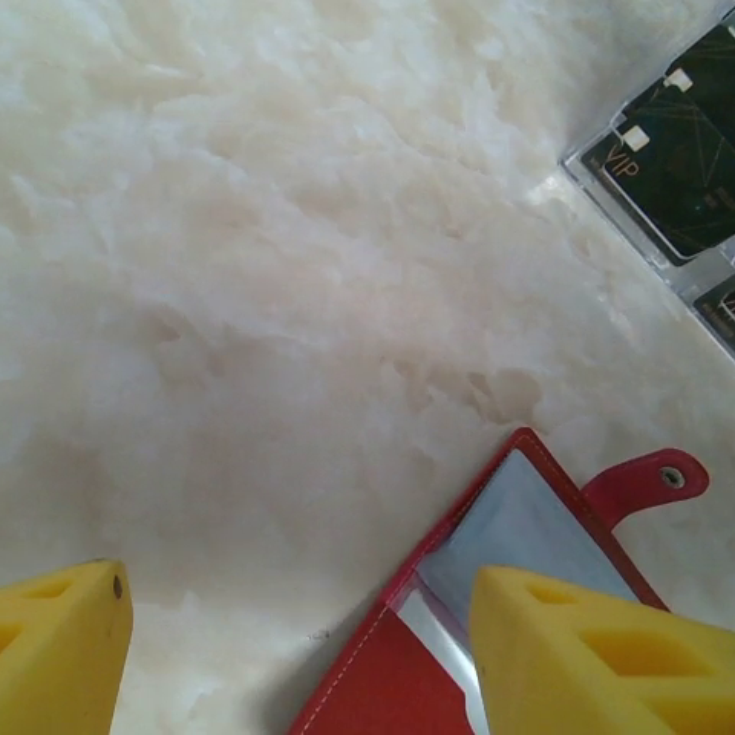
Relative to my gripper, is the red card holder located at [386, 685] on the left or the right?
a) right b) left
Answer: a
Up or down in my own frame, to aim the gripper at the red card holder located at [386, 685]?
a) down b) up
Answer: a
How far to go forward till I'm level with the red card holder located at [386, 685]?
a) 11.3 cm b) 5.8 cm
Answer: b
